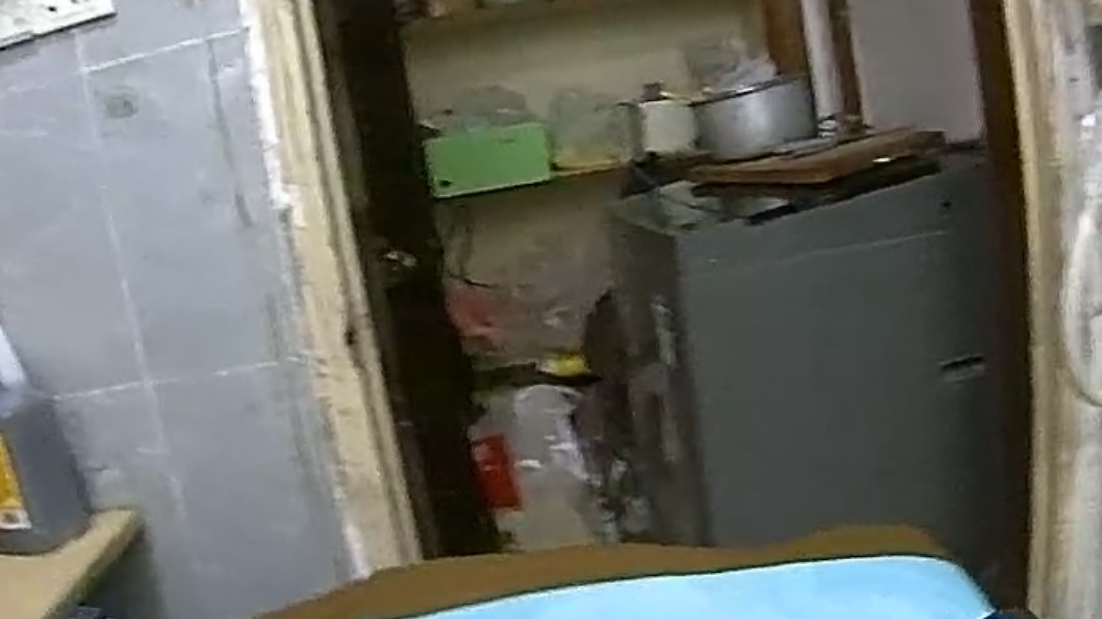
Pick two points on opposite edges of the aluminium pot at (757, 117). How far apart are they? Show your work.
True size ≈ 19.3 cm
Edges: (700, 137), (812, 102)
Apparent size = √((812 - 700)² + (137 - 102)²) = 117 px
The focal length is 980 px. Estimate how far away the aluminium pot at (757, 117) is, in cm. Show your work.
Distance = focal length · true size / apparent size = 980 · 19.3 / 117 = 161.7 cm
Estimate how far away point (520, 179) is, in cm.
198.4
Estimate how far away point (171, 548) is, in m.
0.904
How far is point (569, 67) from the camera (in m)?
2.139
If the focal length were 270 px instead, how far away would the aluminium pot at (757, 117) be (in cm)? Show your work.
Distance = focal length · true size / apparent size = 270 · 19.3 / 117 = 44.5 cm
